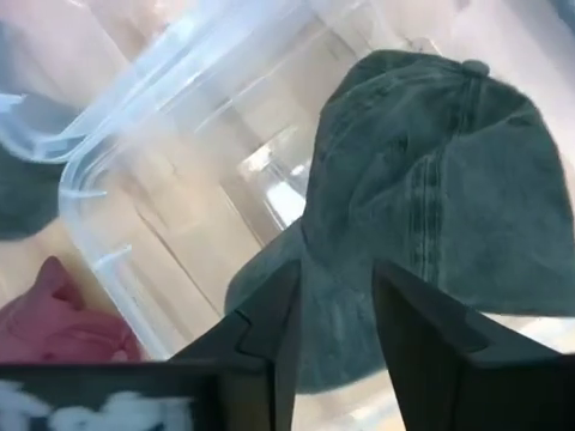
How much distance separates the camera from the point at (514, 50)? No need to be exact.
about 278 millimeters

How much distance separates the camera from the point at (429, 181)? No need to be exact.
about 168 millimeters

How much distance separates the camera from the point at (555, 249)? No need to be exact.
about 163 millimeters

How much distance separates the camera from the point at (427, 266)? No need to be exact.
about 169 millimeters

